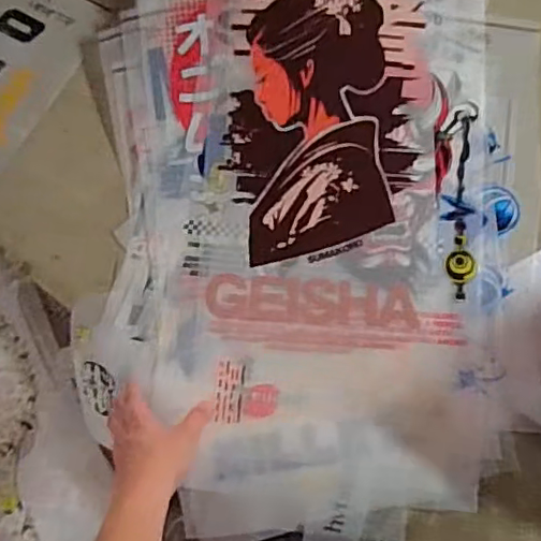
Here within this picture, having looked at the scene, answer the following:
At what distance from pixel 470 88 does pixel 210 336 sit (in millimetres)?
420

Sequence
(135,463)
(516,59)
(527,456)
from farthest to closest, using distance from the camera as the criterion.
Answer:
(516,59)
(527,456)
(135,463)

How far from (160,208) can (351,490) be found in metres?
0.374

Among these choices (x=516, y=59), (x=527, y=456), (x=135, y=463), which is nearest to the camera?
(x=135, y=463)

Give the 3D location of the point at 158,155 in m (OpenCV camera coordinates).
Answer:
(-0.131, -0.137, 0.744)

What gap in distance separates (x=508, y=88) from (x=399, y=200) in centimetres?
19.1

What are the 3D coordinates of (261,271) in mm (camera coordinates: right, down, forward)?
(-9, 0, 709)

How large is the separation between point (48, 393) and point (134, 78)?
405mm

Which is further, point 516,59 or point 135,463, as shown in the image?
point 516,59

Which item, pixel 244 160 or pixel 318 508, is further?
pixel 244 160

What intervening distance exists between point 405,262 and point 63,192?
16.02 inches

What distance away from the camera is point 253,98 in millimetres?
735

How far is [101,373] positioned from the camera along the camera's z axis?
28.65 inches

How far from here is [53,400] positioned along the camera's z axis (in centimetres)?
81.5

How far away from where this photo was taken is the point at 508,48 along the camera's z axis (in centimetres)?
72.6

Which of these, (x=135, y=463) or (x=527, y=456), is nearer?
(x=135, y=463)

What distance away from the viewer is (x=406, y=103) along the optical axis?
72.7 centimetres

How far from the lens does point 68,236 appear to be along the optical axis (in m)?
0.746

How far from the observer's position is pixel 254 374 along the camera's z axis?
685 mm

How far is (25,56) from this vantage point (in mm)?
802

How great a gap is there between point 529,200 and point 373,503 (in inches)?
14.69

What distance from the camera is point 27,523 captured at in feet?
2.586

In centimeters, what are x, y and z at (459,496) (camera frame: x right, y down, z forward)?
(19.4, 23.0, 63.8)
